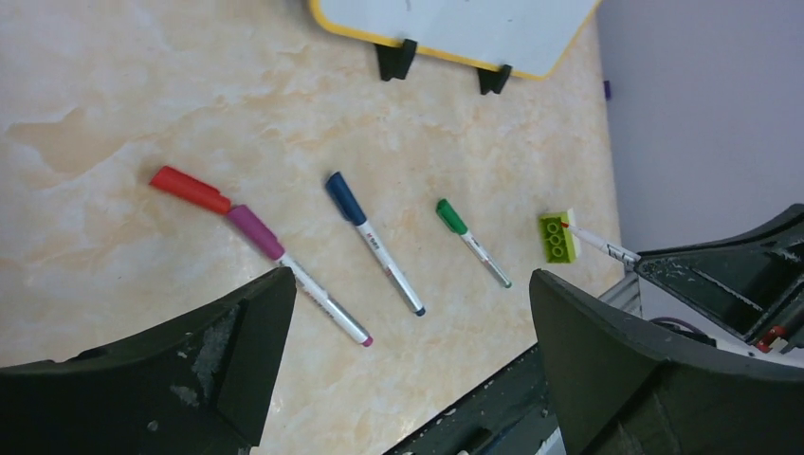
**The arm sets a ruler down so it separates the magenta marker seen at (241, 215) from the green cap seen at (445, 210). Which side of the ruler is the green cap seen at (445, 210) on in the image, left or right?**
right

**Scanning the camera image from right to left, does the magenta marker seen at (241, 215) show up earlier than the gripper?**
no

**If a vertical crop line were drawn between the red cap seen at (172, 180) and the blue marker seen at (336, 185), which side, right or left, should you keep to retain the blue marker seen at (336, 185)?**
right

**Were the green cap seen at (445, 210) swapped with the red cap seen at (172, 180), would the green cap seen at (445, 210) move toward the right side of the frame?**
no

